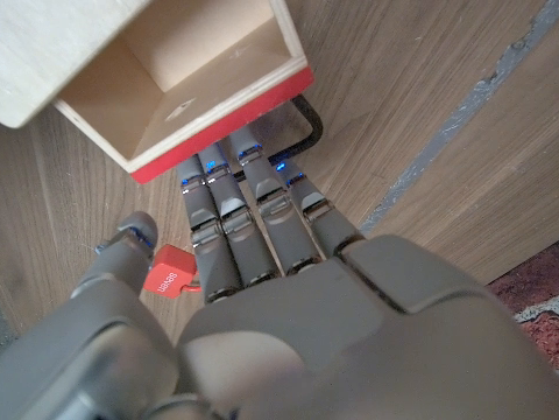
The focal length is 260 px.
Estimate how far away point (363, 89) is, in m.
0.22
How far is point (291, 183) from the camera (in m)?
0.14
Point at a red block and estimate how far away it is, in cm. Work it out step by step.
Position in the image: (171, 274)
Opposite edges: (167, 297), (185, 252)
Span in pixels = sqrt((185 - 167)**2 + (297 - 252)**2) = 48 px
Actual span ~ 6.4 cm
Depth = focal length * actual span / span in pixels = 260 * 6.4 / 48 = 34.7 cm
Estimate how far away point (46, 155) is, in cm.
24.8
